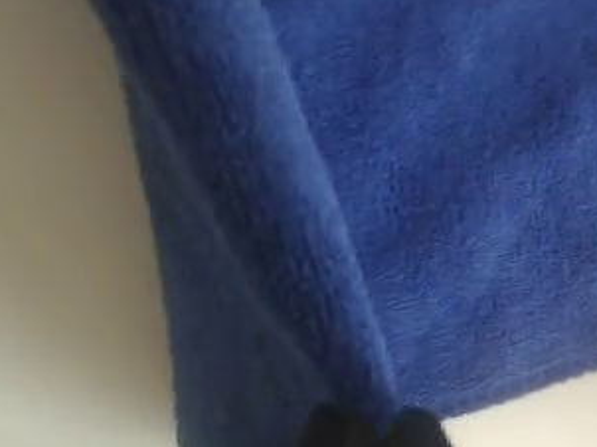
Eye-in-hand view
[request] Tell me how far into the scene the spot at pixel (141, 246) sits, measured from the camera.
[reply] around 18.6 centimetres
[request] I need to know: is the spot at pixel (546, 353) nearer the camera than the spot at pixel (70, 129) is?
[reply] no
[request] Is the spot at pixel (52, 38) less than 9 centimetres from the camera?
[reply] no
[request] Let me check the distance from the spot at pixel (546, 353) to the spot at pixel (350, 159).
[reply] around 6.7 centimetres
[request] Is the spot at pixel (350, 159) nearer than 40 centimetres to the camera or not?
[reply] yes
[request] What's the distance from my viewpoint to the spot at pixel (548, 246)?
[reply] around 21.6 centimetres
